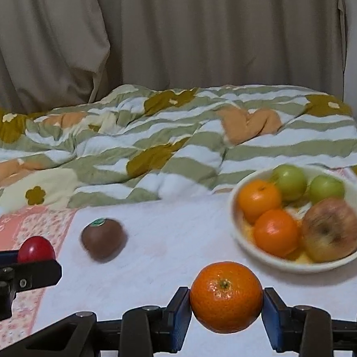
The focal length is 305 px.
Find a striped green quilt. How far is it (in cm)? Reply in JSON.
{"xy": [147, 143], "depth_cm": 97.5}
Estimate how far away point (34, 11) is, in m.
0.938
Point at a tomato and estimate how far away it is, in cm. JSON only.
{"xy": [36, 250], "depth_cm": 18.0}
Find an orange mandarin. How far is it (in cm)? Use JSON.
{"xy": [226, 303], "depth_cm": 12.3}
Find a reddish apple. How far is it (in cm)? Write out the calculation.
Position in the image: (331, 229)
Edge pixels: (328, 198), (332, 261)
Size in pixels = √((332 − 328)² + (261 − 198)²) = 63 px
True size ≈ 7.1 cm
Depth = focal length × true size ÷ size in pixels = 305 × 7.1 ÷ 63 = 34.4 cm
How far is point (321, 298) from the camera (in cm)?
33.0
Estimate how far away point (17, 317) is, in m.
0.325
